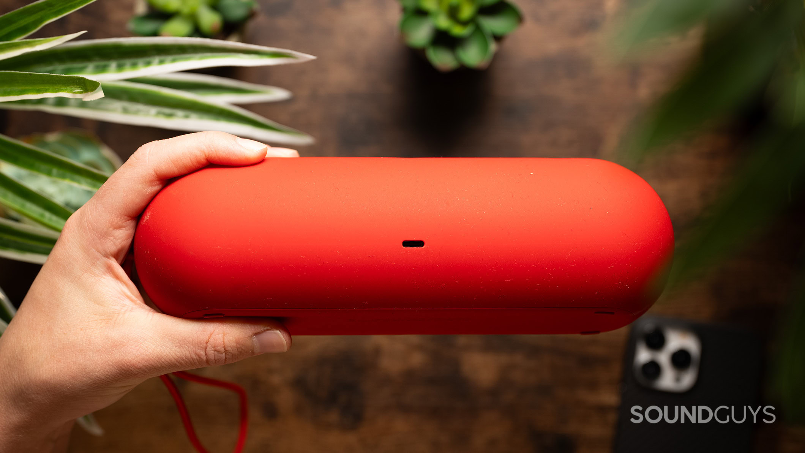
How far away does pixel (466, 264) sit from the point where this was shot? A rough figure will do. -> The camera is 21 centimeters from pixel (466, 264).
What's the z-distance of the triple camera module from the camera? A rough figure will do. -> Maybe 35 centimeters.
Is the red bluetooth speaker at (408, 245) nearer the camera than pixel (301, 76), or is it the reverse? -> The red bluetooth speaker at (408, 245) is nearer the lens.
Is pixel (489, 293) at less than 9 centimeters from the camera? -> nope
